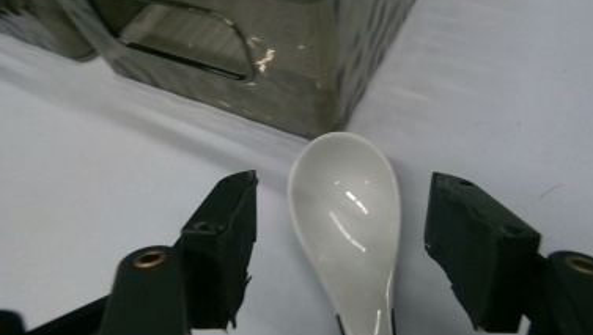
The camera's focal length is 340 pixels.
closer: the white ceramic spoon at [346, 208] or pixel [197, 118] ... the white ceramic spoon at [346, 208]
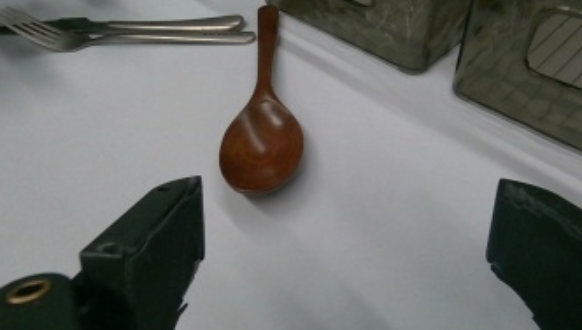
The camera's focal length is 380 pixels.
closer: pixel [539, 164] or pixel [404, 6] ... pixel [539, 164]
